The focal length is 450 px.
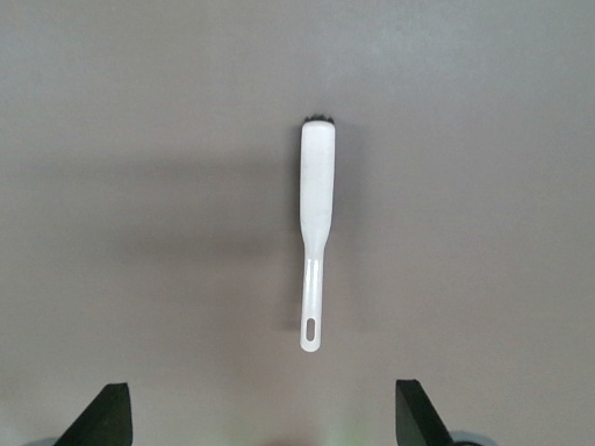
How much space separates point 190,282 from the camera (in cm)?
62.9

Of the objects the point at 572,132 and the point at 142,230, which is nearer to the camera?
the point at 572,132

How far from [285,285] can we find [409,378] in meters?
0.23

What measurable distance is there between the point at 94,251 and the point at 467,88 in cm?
53.2

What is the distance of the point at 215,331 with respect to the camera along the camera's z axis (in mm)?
650

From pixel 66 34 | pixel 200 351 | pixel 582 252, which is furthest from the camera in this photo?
pixel 200 351

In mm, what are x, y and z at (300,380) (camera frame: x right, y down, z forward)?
(4, 234, 666)

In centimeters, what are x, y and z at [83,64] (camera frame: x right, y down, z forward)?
(-26.5, -19.6, 54.9)

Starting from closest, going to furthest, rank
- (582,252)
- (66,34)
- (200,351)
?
(66,34) < (582,252) < (200,351)

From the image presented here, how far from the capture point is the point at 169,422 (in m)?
0.70

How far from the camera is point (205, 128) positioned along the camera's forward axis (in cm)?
56.5

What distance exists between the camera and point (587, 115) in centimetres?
53.5

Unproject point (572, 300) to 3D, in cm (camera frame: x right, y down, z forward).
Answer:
(37.1, 10.4, 60.5)

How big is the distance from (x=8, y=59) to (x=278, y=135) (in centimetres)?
34.9

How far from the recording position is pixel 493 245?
1.932ft

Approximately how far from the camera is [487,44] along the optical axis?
518 mm

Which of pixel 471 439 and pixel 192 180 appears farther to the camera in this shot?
pixel 471 439

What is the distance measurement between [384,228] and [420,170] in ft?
0.29

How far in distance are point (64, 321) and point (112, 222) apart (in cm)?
17.9

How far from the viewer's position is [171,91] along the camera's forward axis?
55.3cm

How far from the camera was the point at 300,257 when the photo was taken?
0.61 m

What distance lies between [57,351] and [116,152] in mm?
328

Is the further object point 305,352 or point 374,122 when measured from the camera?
point 305,352
